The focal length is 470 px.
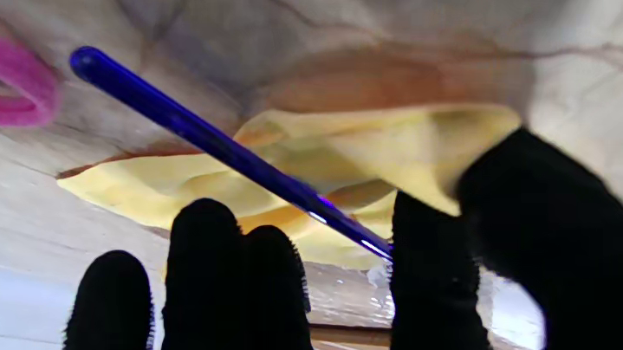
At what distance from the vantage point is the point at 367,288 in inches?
10.21

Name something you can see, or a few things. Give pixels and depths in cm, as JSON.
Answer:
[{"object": "cloth", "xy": [341, 152], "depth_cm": 10.5}, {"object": "rod", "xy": [216, 144], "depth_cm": 10.4}]

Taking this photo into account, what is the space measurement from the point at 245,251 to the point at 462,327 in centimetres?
5.4

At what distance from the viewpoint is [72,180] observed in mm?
161

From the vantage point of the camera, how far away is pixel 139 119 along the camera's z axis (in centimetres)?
11.9

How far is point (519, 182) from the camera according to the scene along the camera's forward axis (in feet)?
0.254

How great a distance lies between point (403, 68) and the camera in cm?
8.7

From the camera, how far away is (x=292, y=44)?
3.35 inches

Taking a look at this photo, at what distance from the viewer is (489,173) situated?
8.2 centimetres

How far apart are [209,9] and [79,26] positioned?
0.027 metres

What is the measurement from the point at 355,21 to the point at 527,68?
0.030 metres

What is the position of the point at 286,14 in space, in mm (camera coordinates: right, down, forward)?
(-4, -25, 79)

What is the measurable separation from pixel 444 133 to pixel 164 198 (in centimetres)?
10.5

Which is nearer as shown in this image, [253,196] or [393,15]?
[393,15]

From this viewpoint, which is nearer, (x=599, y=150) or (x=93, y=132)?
(x=599, y=150)

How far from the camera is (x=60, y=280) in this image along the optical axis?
0.440 metres

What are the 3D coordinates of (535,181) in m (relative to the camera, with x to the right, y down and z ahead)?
(0.036, 0.001, 0.076)

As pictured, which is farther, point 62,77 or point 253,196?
point 253,196
